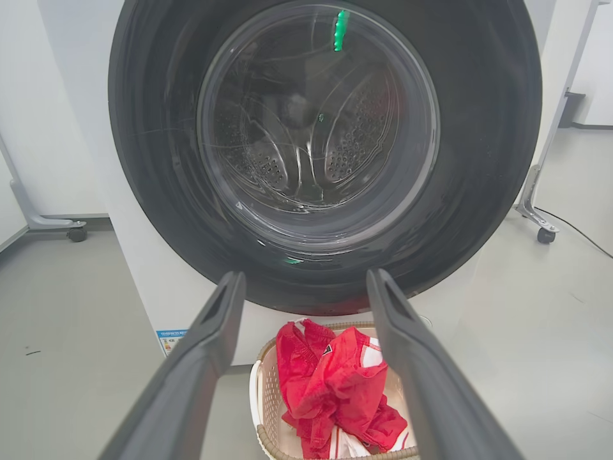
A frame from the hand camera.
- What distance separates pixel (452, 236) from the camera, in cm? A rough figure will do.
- 40cm
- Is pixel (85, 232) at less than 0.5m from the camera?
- no
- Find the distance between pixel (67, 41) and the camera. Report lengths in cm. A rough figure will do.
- 34cm
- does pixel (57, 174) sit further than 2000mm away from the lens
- no
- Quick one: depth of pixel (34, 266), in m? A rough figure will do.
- 0.82m
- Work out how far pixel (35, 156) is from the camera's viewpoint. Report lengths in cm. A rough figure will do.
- 88cm
